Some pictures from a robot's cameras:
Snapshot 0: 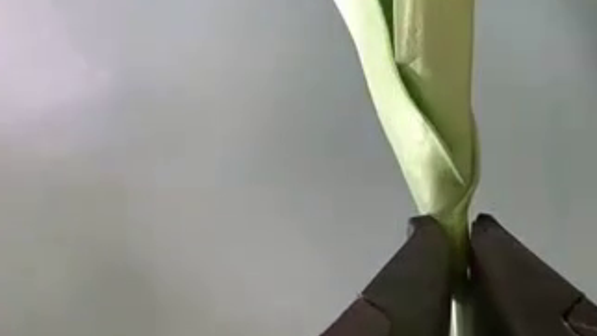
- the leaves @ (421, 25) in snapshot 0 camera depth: 9.9 cm.
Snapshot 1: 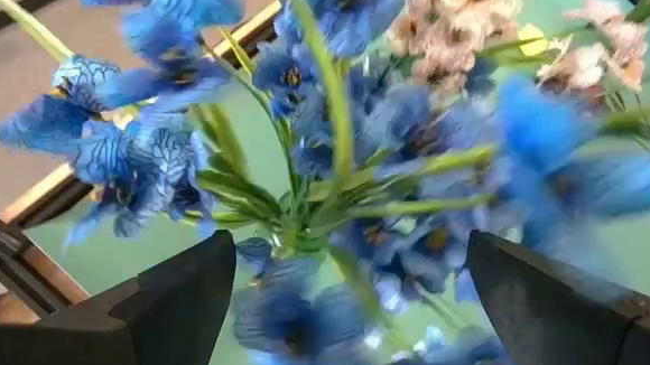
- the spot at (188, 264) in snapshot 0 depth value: 19.9 cm.
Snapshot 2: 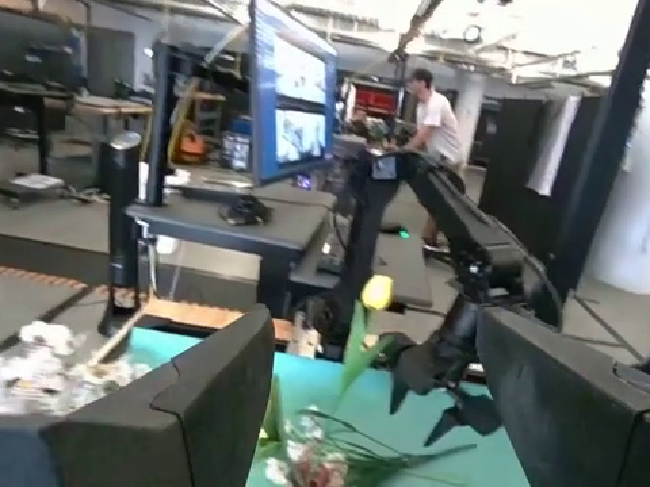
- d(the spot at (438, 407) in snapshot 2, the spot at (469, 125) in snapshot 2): 470.3 cm.
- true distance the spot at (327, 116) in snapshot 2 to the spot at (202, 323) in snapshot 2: 84.9 cm.
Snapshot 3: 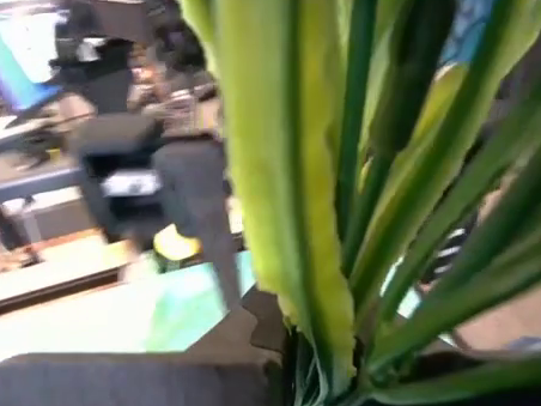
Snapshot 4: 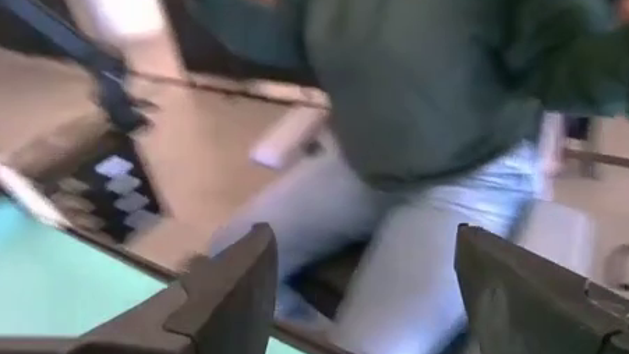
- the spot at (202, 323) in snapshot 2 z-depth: 90.0 cm.
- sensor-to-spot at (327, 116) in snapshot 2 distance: 145.9 cm.
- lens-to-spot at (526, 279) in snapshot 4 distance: 7.5 cm.
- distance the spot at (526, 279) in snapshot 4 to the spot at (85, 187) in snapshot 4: 86.1 cm.
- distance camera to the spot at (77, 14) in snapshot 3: 35.7 cm.
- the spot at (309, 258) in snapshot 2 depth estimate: 113.4 cm.
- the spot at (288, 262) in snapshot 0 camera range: 18.9 cm.
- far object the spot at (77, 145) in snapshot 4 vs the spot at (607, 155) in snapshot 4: The spot at (607, 155) in snapshot 4.
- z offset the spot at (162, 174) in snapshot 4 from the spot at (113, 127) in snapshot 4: 148.2 cm.
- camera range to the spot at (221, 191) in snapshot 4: 215.9 cm.
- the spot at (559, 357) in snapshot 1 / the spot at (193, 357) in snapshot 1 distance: 7.6 cm.
